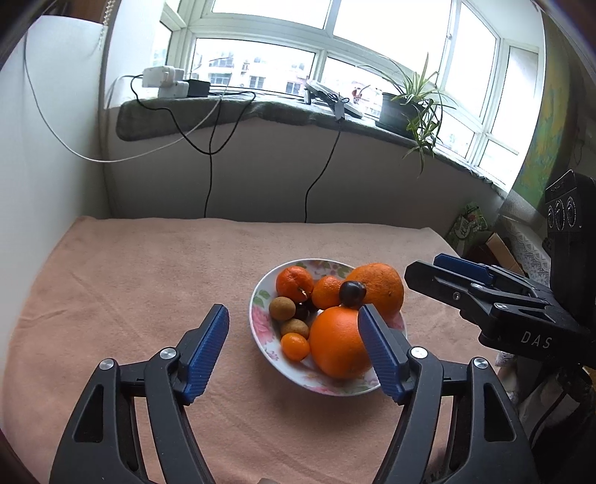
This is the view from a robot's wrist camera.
**Question:** Depth to the spot at x=326, y=239, please.
**Answer:** I'd say 39.3cm.

**Question:** I'm wondering how far the spot at x=326, y=239 is from the spot at x=105, y=173.
**Answer:** They're about 51.5cm apart.

**Question:** Camera-to-spot at x=105, y=173 range?
**Answer:** 37.3cm, roughly.

**Question:** For the spot at x=318, y=126 and the spot at x=337, y=405, whose distance to the camera is larger?
**Answer:** Farther: the spot at x=318, y=126

